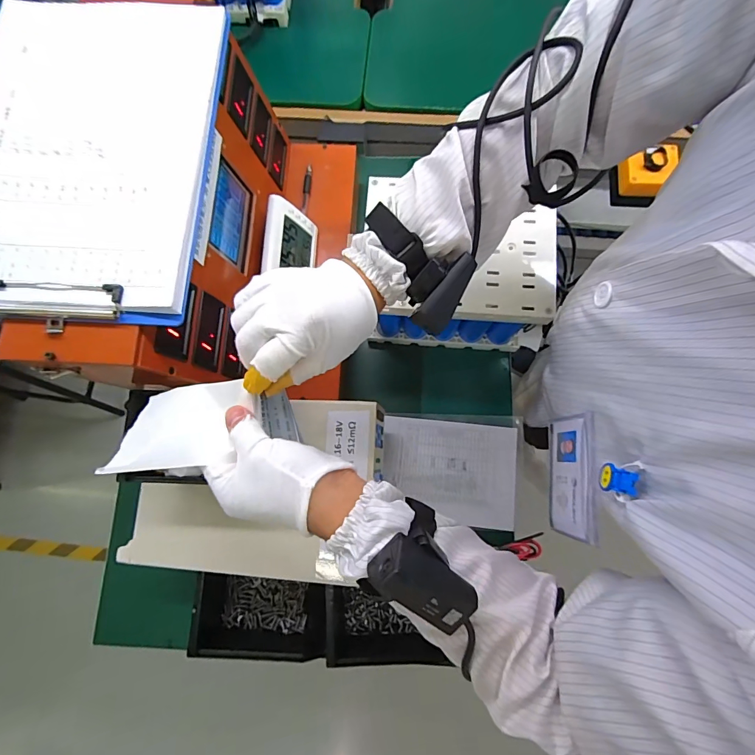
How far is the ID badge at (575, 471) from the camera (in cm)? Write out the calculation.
Endpoints: (571, 416), (573, 539)
Real span ≈ 10.2 cm
Apparent span = sqrt((573 - 571)^2 + (539 - 416)^2) = 123 px
Focal length ≈ 400 px
Depth = focal length * real span / apparent span = 400 * 10.2 / 123 = 33.2 cm
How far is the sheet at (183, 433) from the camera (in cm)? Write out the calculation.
Endpoints: (95, 473), (252, 398)
Real span ≈ 14.2 cm
Apparent span = sqrt((252 - 95)^2 + (473 - 398)^2) = 174 px
Depth = focal length * real span / apparent span = 400 * 14.2 / 174 = 32.6 cm
